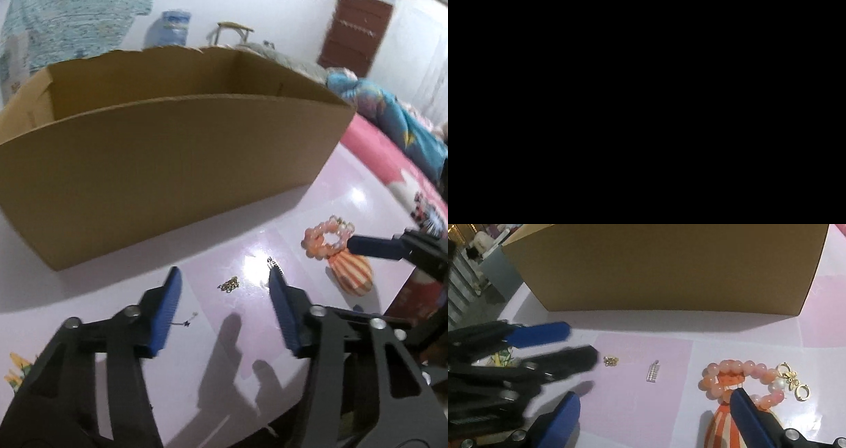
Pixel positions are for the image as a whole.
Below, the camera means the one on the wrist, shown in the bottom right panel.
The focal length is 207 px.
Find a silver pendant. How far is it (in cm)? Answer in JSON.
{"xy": [654, 373], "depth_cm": 16.5}
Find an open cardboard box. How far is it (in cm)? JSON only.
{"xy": [672, 250], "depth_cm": 13.7}
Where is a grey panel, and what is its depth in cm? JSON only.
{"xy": [494, 268], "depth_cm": 106.0}
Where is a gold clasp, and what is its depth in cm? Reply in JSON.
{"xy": [795, 381], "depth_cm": 12.7}
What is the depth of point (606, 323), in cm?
21.1
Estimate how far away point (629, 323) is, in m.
0.203
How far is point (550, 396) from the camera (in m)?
0.175
